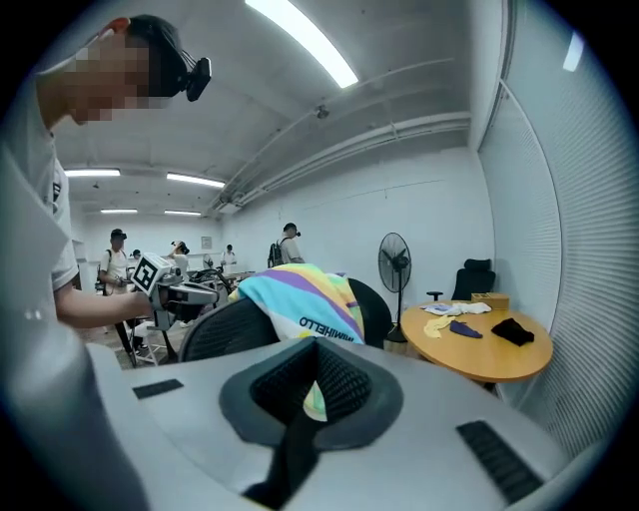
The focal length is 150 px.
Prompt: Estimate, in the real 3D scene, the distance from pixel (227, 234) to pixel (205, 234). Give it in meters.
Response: 0.944 m

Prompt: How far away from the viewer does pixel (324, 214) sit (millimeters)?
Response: 2800 mm

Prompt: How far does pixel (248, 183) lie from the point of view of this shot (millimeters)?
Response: 3791 mm

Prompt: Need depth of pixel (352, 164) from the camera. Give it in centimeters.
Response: 235.9 cm

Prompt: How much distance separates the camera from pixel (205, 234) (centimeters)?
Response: 529.1 cm

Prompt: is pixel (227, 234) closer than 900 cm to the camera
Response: yes

